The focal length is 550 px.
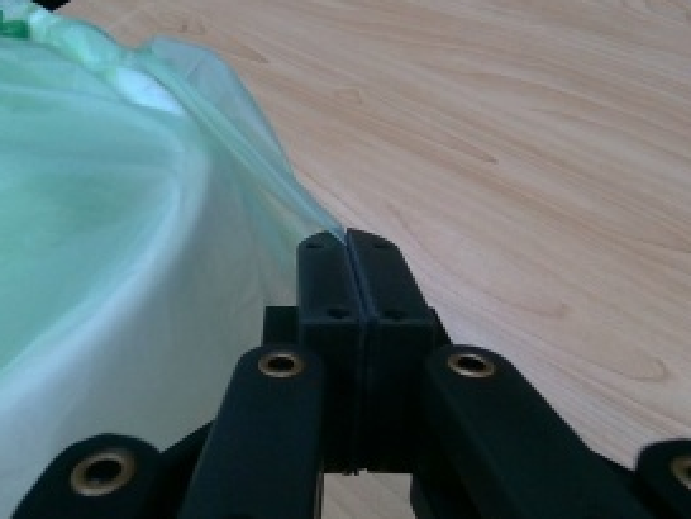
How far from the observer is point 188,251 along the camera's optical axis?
19.8 centimetres

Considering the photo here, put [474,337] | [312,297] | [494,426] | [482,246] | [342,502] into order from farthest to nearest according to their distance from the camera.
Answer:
[482,246] → [474,337] → [342,502] → [312,297] → [494,426]

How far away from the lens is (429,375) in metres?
0.075

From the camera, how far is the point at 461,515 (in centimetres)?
7.2

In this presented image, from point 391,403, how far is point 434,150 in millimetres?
242

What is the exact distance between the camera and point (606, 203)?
10.86 inches

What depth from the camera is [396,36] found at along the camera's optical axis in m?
0.378

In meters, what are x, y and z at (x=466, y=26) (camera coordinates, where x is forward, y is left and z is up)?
(0.375, -0.080, 0.156)

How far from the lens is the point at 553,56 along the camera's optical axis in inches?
13.66

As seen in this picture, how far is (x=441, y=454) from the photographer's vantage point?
75mm

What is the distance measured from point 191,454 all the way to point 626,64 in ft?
1.156

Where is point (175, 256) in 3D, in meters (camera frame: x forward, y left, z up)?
(0.196, 0.062, 0.001)

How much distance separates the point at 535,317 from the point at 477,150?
0.344 ft

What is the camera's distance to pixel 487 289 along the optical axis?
25.3 centimetres

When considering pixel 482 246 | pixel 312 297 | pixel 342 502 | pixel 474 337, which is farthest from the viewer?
pixel 482 246

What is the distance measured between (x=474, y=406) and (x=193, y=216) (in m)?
0.153

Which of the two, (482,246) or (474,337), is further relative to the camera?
(482,246)

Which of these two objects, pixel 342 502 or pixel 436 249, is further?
pixel 436 249

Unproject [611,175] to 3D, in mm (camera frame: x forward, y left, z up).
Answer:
(286, -130, 41)

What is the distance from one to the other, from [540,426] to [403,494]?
15.7cm

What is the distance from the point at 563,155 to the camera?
11.69 inches

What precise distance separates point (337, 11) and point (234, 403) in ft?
1.299
